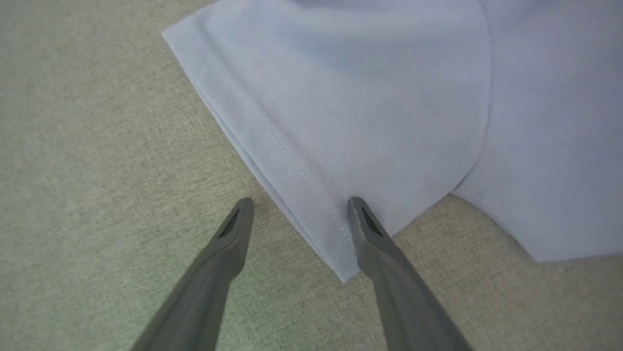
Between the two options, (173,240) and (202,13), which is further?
(202,13)

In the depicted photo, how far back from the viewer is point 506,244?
0.101m

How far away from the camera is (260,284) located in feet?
0.331

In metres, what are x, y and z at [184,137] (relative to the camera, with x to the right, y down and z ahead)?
(-0.060, -0.017, 0.117)

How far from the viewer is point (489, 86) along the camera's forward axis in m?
0.110

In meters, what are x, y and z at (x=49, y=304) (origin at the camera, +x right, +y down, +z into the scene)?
(-0.119, 0.061, 0.103)

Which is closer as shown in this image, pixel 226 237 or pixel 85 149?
pixel 226 237

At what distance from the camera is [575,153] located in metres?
0.104

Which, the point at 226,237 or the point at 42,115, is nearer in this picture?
the point at 226,237

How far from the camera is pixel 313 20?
11.3 centimetres

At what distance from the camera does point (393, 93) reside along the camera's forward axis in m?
0.113

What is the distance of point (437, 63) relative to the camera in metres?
0.113

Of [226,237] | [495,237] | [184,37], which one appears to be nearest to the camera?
[226,237]

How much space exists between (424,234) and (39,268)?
178mm

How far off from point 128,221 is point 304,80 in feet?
0.342

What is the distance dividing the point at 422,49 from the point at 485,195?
0.237 feet

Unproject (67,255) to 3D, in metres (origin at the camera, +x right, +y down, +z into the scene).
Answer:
(-0.112, 0.039, 0.107)

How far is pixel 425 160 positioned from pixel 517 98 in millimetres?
55

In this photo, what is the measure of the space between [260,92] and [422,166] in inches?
3.23

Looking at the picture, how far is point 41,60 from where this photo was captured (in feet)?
0.438

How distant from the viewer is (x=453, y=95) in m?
0.111

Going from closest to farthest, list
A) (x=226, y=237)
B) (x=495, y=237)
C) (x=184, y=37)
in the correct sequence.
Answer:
(x=226, y=237), (x=495, y=237), (x=184, y=37)

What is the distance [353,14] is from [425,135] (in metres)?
0.066
